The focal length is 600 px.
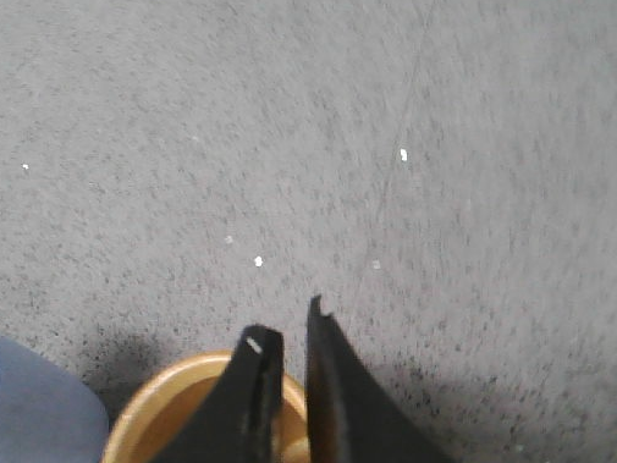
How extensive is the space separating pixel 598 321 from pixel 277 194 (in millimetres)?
197

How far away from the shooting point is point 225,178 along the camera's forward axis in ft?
1.37

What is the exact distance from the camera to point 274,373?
0.321 feet

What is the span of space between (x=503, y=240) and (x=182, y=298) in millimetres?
197

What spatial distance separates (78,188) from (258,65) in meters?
0.17

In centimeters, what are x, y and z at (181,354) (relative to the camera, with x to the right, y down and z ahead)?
(-7.7, 7.5, 36.5)

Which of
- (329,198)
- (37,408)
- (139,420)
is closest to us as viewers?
(139,420)

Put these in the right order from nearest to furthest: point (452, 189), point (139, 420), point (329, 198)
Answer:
point (139, 420) → point (452, 189) → point (329, 198)

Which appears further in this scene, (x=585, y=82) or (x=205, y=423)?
(x=585, y=82)

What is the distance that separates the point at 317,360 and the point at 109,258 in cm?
35.2

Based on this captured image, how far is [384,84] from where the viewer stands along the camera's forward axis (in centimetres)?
40.8

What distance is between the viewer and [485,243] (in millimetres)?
335

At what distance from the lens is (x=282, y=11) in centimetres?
47.5

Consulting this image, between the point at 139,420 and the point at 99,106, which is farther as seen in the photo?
the point at 99,106

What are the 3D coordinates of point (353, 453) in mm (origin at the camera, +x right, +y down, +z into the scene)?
(5, 26, 73)

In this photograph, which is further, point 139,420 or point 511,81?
point 511,81

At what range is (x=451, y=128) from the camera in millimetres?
375

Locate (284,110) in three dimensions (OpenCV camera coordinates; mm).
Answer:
(-18, -87, 427)

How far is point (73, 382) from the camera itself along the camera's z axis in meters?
0.33

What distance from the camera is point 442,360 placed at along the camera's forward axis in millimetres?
314

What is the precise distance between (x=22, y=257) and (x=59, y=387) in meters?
0.17

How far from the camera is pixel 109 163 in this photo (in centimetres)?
46.4

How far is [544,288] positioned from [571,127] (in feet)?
0.33
